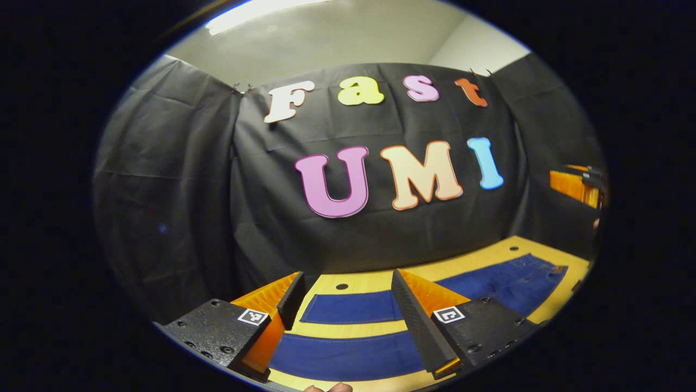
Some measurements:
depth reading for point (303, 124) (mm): 585
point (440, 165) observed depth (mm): 546
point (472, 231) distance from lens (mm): 559
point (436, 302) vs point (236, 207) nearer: point (436, 302)
